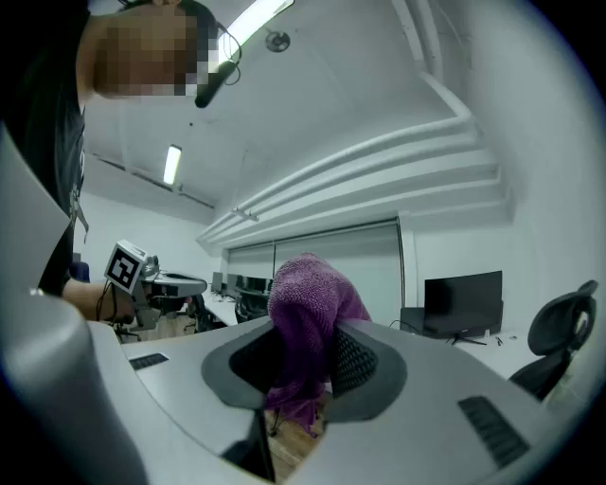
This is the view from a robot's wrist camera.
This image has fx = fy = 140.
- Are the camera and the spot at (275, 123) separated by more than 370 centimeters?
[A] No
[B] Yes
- A
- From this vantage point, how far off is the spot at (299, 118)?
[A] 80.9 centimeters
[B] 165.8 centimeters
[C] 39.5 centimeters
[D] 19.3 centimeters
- B
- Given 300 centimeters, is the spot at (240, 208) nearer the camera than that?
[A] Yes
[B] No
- A
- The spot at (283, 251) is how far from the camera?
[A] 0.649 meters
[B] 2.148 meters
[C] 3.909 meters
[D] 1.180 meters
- B
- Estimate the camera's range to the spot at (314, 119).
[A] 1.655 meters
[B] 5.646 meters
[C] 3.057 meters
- A
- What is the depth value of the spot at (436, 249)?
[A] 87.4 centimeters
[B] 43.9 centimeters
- A
